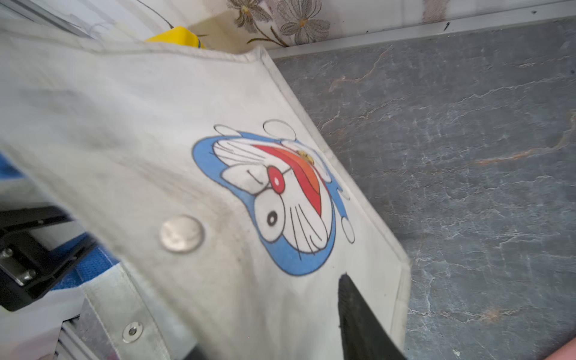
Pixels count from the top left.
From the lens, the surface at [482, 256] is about 245 millimetres away.
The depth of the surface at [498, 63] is 269 millimetres.
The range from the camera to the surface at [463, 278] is 249 millimetres.
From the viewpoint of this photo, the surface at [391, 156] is 304 millimetres away.
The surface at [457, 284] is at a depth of 250 millimetres.
